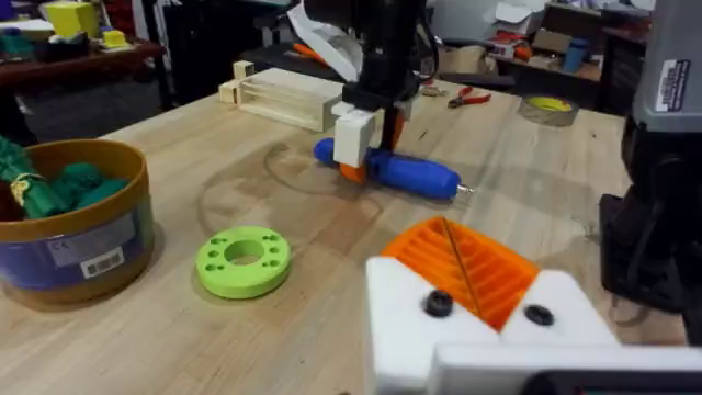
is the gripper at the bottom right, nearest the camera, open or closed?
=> It looks closed, with its orange finger pads meeting along a seam.
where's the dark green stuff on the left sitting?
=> It's inside the round brown and blue container at the left edge of the table.
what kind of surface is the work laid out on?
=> It's a light wooden tabletop.
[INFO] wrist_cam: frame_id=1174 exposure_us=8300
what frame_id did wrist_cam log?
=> 1174
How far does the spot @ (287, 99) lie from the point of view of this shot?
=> 69.7 centimetres.
